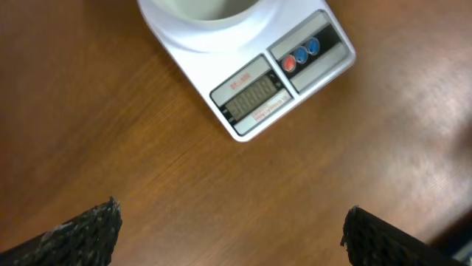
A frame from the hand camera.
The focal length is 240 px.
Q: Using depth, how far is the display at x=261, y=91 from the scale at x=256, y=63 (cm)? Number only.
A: 3
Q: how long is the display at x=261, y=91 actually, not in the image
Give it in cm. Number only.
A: 5
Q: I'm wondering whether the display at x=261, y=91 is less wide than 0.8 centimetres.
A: no
